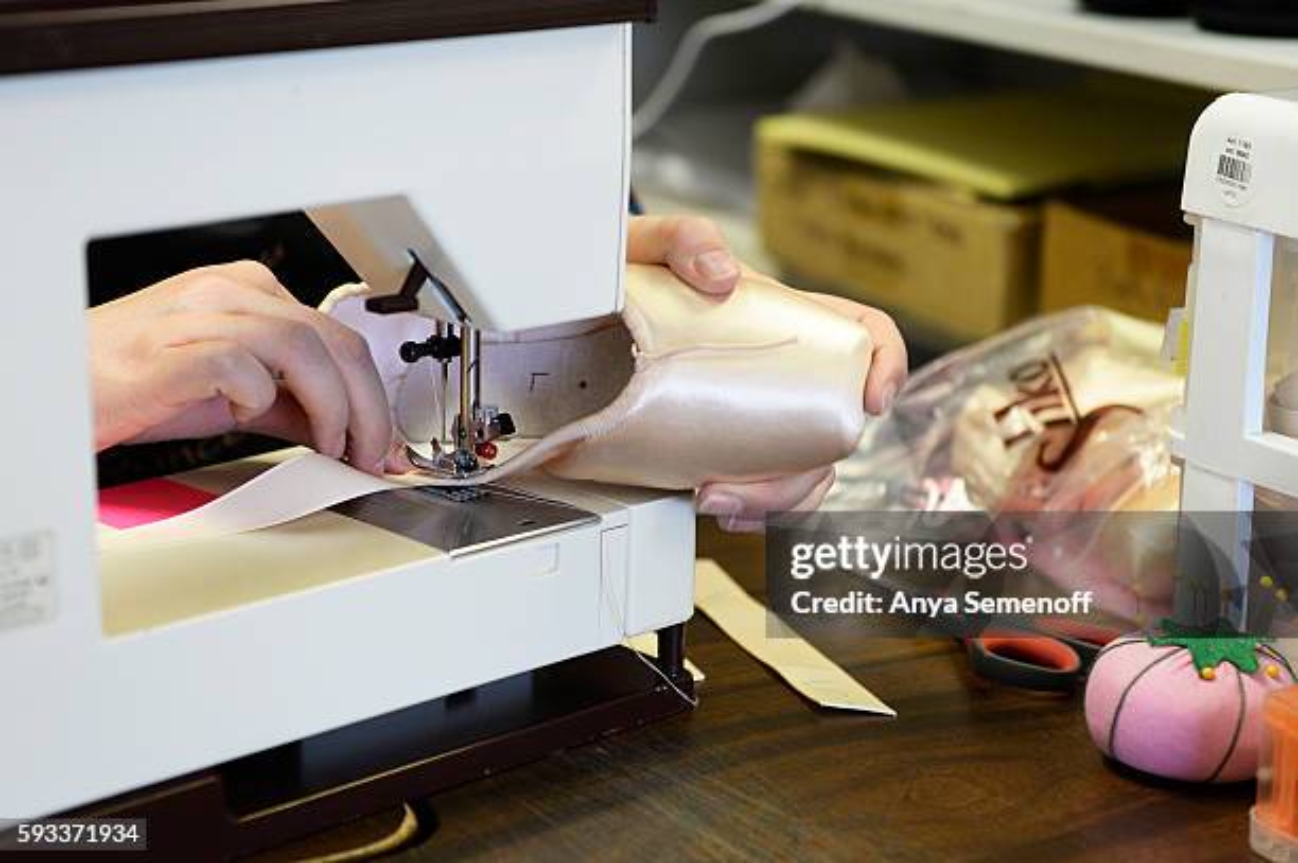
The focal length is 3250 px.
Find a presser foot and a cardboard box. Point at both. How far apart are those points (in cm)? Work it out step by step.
Presser foot: at (448, 463), depth ≈ 121.5 cm
Cardboard box: at (900, 242), depth ≈ 207.9 cm
Difference across the image ≈ 27.0 cm
Depth difference = 207.9 - 121.5 = 86.4 cm
Total distance = sqrt(difference across the image^2 + depth difference^2) = sqrt(27.0^2 + 86.4^2) = 90.5 cm
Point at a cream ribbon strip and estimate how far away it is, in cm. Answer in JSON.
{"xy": [268, 501], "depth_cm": 118.2}
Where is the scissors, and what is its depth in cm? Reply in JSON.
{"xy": [1038, 652], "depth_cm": 128.2}
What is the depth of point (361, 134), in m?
1.08
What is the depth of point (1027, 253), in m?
1.99
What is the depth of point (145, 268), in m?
1.61
